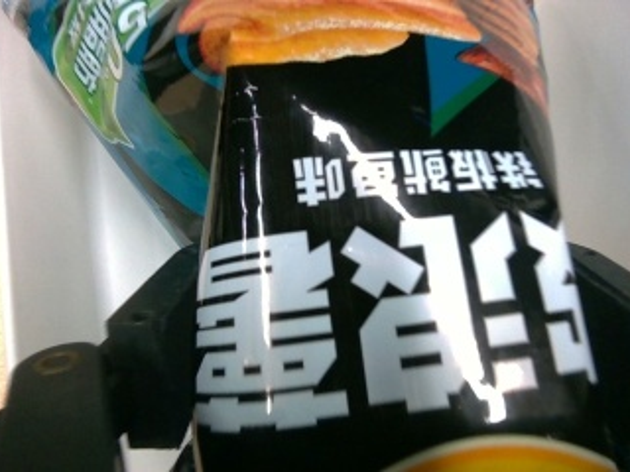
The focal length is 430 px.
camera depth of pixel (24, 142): 15 centimeters
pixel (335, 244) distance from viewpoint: 6 centimeters
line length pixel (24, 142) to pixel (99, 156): 3 centimeters
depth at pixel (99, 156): 18 centimeters
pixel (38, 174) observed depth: 15 centimeters
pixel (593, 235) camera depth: 15 centimeters
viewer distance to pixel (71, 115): 17 centimeters
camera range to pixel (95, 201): 17 centimeters
